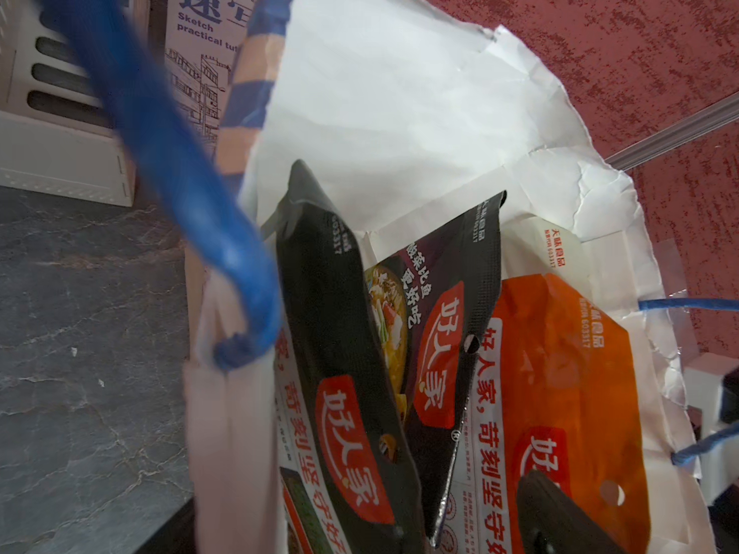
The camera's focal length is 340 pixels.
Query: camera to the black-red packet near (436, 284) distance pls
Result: 8.0 inches
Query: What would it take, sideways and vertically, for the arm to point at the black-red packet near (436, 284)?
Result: 1.4 inches to the right, 0.1 inches up
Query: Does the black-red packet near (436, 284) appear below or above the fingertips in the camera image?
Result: above
